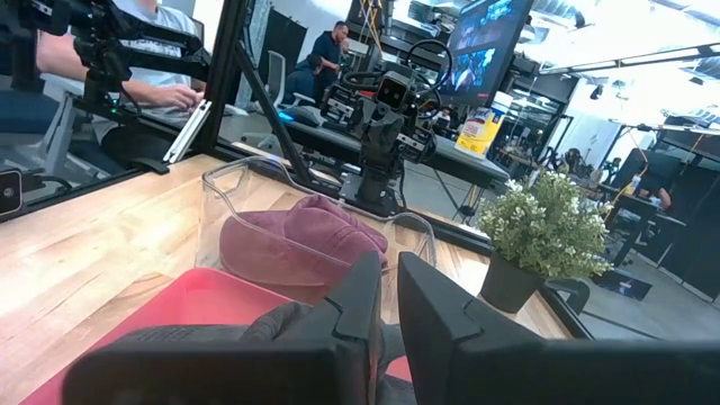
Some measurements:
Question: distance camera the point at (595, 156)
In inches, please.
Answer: Approximately 181.9 in

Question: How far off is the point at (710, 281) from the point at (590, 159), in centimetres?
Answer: Approximately 180.8 cm

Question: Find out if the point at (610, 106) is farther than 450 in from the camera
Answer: No

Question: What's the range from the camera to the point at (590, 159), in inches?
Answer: Approximately 183.1 in

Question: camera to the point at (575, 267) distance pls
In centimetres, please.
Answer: Approximately 49.3 cm

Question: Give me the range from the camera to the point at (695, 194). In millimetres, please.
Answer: Approximately 4085 mm

